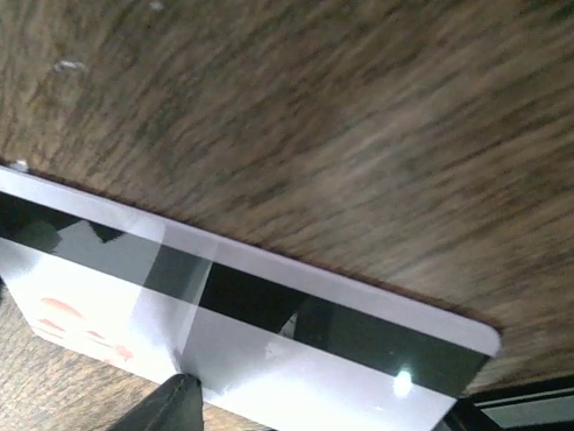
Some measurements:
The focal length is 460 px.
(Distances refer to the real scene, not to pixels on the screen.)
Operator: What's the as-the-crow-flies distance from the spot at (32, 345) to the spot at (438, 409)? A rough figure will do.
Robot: 10 cm
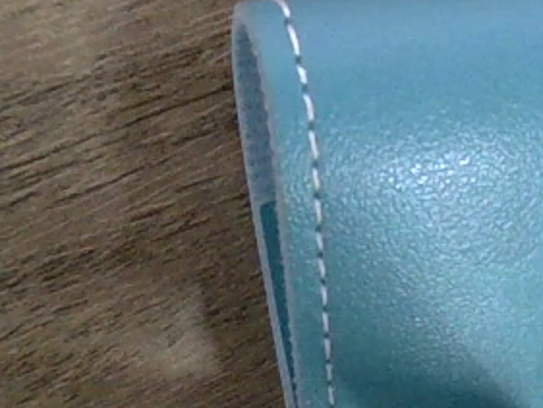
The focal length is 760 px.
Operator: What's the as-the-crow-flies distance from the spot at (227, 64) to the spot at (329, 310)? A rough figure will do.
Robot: 3 cm
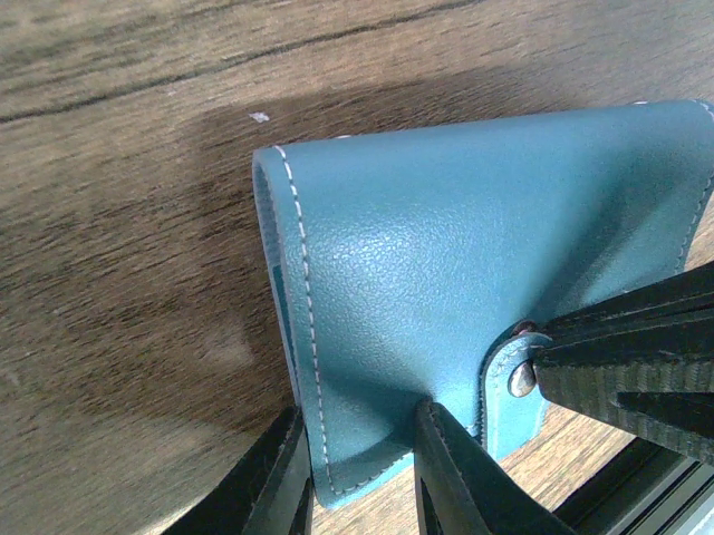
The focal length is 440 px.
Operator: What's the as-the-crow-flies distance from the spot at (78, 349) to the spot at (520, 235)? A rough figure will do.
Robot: 8 cm
